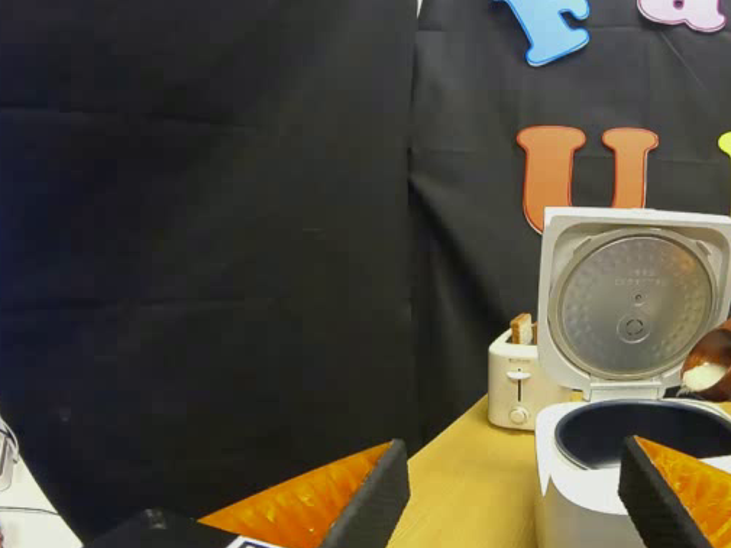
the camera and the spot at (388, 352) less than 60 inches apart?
yep
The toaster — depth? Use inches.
I'd estimate 26.2 inches.
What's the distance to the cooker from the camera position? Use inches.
It's roughly 9.0 inches from the lens.
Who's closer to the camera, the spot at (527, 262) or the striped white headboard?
I don't see the striped white headboard anywhere in the frame.
